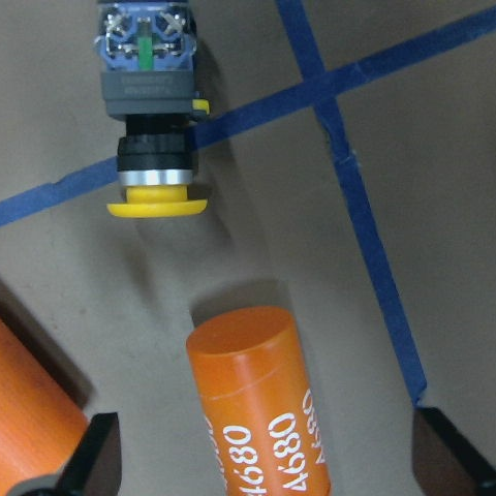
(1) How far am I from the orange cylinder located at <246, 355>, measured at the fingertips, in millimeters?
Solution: ~28 millimeters
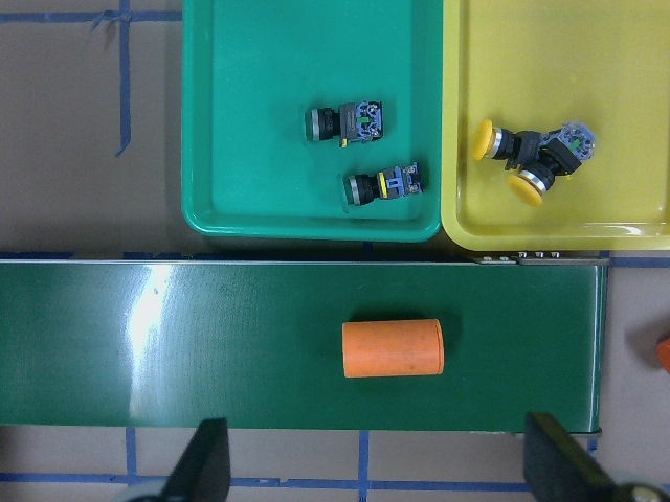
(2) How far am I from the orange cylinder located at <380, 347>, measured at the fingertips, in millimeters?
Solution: ~244 millimeters
